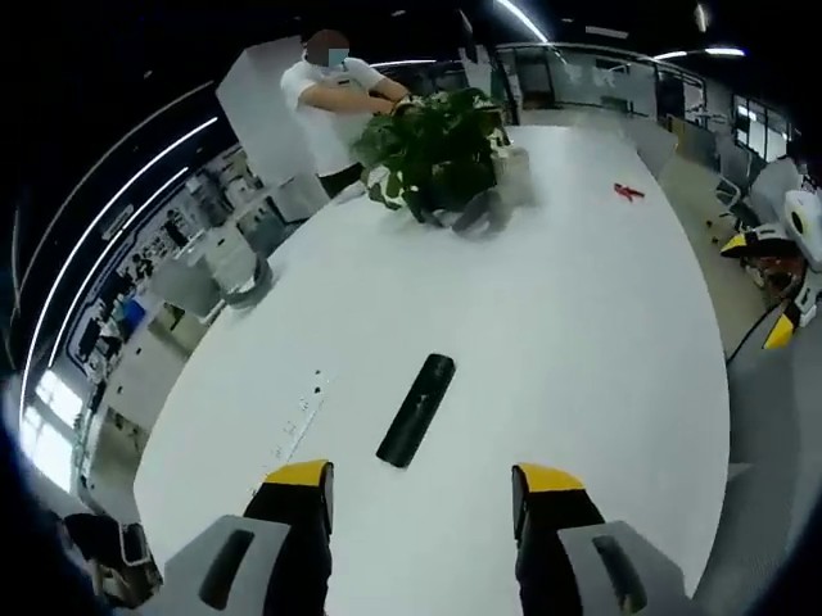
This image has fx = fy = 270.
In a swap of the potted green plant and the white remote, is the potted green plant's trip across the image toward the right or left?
left
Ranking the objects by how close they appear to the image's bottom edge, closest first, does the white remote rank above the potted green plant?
yes
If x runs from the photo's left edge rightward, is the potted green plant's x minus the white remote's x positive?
yes
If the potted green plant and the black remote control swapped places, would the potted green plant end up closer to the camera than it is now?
yes
